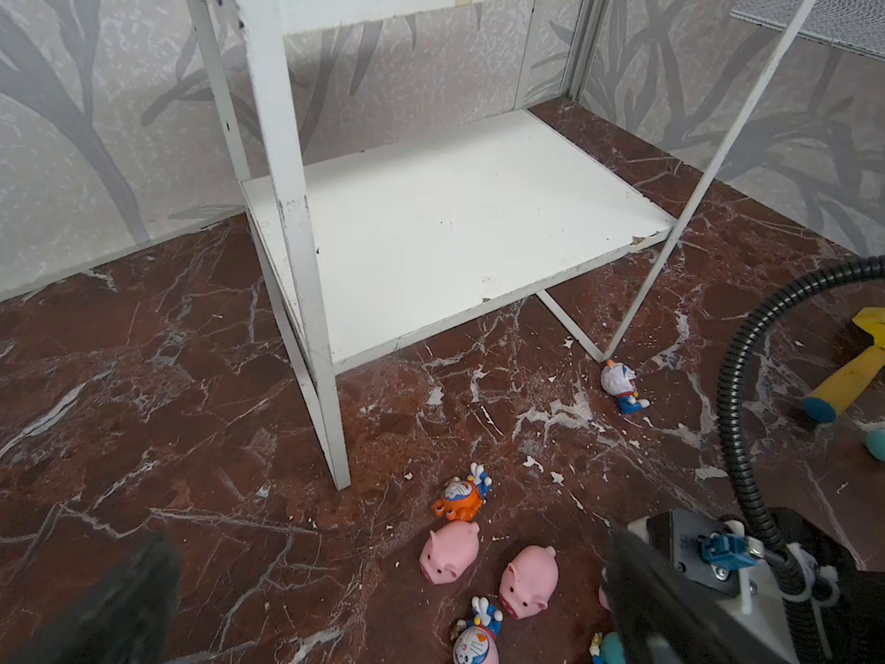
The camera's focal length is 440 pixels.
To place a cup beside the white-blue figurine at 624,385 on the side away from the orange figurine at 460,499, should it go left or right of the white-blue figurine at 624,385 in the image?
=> right
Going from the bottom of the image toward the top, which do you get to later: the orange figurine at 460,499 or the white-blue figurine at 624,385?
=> the white-blue figurine
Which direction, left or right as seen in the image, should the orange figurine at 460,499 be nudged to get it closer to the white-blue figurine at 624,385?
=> right
